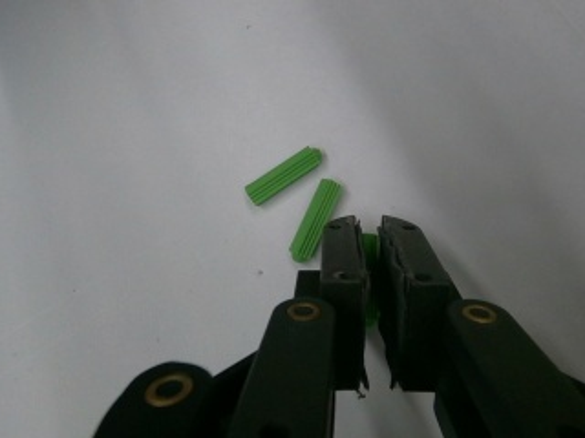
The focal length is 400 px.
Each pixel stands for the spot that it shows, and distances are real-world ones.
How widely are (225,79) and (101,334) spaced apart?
0.09 m

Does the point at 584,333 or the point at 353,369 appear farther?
the point at 584,333

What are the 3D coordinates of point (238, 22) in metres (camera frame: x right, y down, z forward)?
(-0.019, -0.072, 0.147)

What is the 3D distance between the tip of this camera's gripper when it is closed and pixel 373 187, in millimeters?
19

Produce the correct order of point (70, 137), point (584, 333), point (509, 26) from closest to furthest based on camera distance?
point (584, 333) < point (509, 26) < point (70, 137)

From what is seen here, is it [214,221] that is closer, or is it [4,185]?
[214,221]

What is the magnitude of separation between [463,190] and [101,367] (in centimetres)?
12.0

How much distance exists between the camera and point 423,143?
12.0 cm

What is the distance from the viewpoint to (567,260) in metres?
0.10

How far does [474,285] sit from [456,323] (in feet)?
0.16

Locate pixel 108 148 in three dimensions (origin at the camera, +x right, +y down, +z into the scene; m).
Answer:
(-0.064, -0.025, 0.144)

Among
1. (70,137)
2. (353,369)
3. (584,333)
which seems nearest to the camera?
(353,369)

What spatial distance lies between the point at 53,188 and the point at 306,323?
119 mm

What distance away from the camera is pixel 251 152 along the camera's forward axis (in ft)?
0.43

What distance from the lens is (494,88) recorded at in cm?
11.9

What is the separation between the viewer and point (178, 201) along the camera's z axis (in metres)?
0.13

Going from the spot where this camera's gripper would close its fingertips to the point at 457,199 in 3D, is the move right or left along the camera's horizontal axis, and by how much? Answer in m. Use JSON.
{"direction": "right", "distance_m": 0.029}

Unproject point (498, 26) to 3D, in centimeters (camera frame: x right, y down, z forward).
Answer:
(6.8, -6.4, 12.4)

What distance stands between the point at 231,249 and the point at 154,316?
0.03 m

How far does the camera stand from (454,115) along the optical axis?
12.0 centimetres

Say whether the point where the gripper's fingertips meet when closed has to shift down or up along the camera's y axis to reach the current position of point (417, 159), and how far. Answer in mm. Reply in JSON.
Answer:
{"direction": "up", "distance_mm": 25}

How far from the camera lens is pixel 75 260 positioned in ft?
0.44

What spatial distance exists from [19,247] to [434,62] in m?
0.15

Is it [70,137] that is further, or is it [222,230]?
[70,137]

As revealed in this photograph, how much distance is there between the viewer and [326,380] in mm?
53

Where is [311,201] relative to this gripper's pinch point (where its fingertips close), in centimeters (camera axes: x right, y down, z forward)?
(-1.3, -1.2, 0.8)

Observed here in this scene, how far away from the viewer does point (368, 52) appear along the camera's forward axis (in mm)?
132
